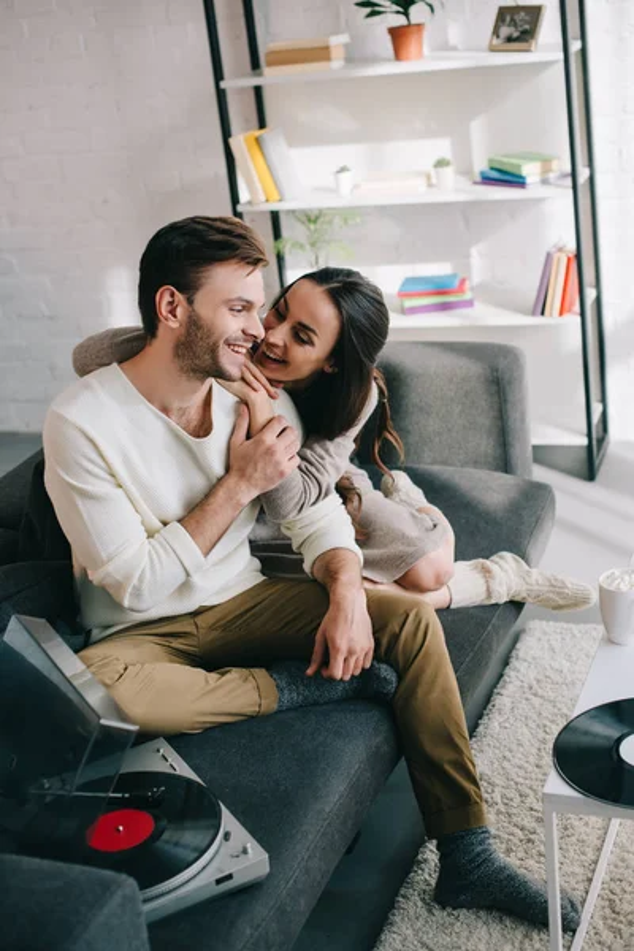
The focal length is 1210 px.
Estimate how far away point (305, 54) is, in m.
3.621
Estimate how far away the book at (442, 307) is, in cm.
387.3
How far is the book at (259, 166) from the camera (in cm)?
379.9
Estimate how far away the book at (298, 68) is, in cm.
361.5
